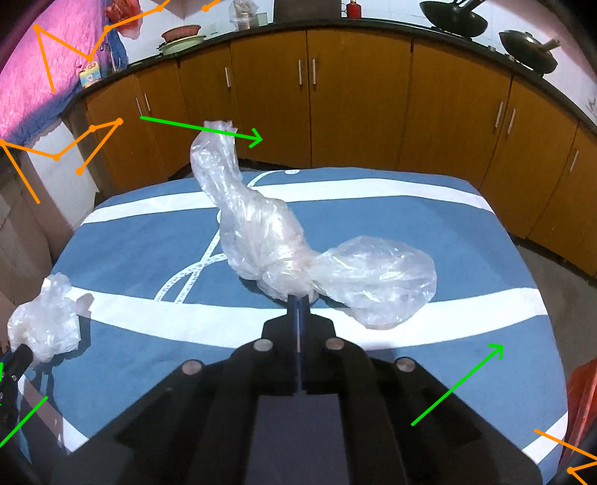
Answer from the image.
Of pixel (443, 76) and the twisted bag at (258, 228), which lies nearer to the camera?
The twisted bag at (258, 228), by the look of it.
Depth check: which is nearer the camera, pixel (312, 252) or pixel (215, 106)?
That would be pixel (312, 252).
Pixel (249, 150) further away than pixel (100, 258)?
yes
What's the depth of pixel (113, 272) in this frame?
16.6cm from the camera.
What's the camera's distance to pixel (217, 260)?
It's roughly 17.1cm from the lens.
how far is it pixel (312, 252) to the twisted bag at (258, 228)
Roughly 3.3cm in a straight line.
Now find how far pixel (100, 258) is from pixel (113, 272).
Around 4.0cm.
